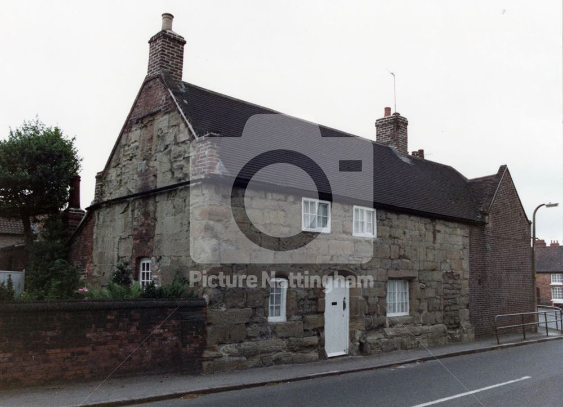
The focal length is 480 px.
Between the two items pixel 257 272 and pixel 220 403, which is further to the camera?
pixel 257 272

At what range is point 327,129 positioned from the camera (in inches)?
701

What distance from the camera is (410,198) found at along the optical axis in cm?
1605

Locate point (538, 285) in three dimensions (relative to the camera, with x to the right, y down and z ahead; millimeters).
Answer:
(25869, 8274, 48625)

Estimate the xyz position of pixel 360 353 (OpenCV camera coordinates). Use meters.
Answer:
(2.21, 4.20, 13.48)

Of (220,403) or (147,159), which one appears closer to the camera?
(220,403)

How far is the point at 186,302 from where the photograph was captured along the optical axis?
10.1 metres

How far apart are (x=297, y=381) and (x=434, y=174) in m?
13.0

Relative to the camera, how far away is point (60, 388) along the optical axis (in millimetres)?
8344

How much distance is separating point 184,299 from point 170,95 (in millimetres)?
5586

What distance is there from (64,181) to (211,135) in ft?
33.5

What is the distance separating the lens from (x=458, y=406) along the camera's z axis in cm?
779

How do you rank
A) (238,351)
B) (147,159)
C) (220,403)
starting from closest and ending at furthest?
(220,403)
(238,351)
(147,159)

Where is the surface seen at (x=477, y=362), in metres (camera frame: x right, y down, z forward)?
(5.17, 4.20, 12.73)

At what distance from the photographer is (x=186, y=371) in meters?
9.92

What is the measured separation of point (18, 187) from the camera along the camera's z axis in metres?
18.1

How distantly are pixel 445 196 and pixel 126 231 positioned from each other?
11.7m

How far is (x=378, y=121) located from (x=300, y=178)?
10386 millimetres

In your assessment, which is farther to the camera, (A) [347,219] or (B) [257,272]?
(A) [347,219]

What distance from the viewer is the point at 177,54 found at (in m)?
13.9

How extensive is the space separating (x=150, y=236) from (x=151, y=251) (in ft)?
1.33

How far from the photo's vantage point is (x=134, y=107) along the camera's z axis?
564 inches

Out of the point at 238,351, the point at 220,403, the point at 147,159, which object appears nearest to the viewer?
the point at 220,403
